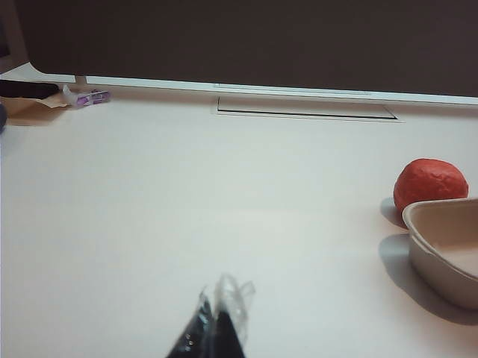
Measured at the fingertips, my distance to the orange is 33.7 centimetres.
